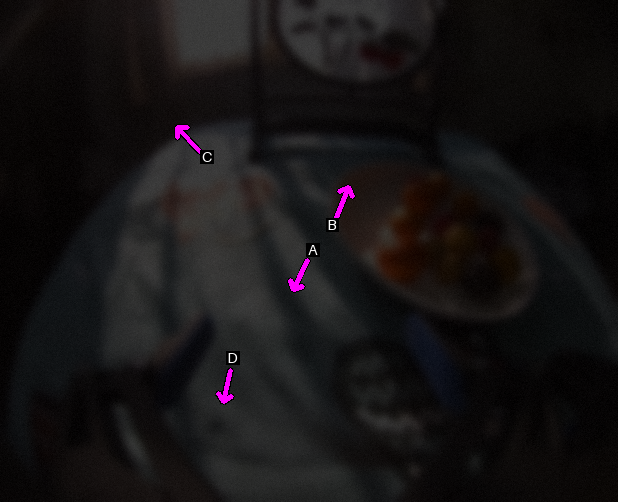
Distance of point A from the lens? The depth of point A is 19.7 centimetres.
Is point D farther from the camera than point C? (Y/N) N
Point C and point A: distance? Between point C and point A, the distance is 112.6 centimetres.
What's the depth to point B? Relative to the camera, point B sits at a depth of 27.2 centimetres.
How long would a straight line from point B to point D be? The actual distance between point B and point D is close to 24.8 centimetres.
